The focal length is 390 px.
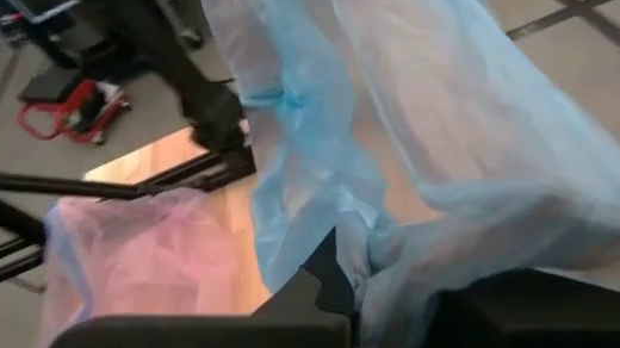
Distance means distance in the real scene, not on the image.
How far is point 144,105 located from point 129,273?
1.919 meters

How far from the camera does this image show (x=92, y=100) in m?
2.137

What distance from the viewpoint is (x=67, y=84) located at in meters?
2.017

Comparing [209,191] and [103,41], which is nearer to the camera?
[209,191]

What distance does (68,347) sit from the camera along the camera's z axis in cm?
3.7

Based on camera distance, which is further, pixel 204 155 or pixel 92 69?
pixel 92 69

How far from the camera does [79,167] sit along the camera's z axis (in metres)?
2.139

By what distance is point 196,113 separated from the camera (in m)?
0.532

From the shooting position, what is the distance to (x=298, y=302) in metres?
0.063

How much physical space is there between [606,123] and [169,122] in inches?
77.80

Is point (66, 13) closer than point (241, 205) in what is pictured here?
No

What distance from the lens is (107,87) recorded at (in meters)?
2.228

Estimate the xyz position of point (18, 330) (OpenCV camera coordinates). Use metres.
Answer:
(-1.253, 0.674, 1.676)

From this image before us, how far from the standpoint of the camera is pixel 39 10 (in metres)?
2.088

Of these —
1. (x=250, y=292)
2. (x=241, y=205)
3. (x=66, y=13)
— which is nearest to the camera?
(x=250, y=292)

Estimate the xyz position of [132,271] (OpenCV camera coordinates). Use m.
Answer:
(-0.264, 0.145, 0.579)

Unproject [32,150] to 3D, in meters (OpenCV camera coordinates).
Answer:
(-1.719, -0.145, 2.397)

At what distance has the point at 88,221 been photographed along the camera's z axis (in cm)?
62.2

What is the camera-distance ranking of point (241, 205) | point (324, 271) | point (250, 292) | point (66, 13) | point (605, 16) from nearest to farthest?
1. point (324, 271)
2. point (250, 292)
3. point (241, 205)
4. point (605, 16)
5. point (66, 13)

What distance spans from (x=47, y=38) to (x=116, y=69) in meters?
0.388

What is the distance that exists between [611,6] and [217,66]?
77.02 inches

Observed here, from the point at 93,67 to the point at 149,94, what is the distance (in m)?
0.460

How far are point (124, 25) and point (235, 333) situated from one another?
475mm
